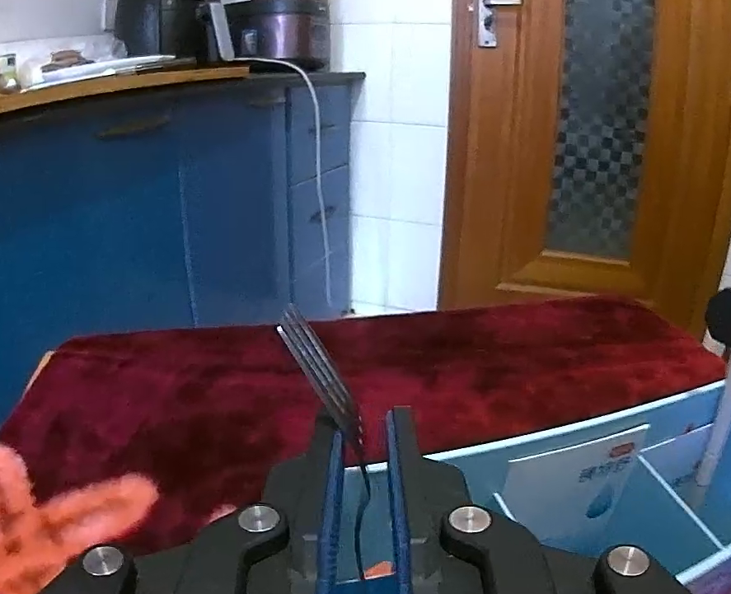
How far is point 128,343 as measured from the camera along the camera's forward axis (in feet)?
1.232

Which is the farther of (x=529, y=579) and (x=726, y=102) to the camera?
(x=726, y=102)

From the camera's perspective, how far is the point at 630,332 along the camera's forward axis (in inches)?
16.16

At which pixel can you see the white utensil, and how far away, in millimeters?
(722, 424), 168 millimeters

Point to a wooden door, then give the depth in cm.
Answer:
(603, 52), 108.6 cm

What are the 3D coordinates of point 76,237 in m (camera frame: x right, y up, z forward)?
(-0.389, 0.078, 0.604)

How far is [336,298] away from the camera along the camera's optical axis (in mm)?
1562

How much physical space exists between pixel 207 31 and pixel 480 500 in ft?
3.567

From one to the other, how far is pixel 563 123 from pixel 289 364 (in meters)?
1.120

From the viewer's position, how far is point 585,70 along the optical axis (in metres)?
1.119

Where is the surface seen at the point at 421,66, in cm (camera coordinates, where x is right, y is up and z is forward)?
(15.5, 64.1, 131.1)

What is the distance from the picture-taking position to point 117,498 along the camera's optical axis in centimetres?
23.3

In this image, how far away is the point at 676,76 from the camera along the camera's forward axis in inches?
41.42

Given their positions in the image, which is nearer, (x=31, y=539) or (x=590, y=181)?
(x=31, y=539)

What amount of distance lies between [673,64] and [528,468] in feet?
4.372

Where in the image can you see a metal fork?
[318,373]

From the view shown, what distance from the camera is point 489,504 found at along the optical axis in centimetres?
15.0

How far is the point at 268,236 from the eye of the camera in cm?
110.6

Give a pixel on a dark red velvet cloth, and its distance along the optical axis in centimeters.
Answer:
(505,367), 36.3 centimeters

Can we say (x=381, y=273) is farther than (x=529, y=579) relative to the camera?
Yes
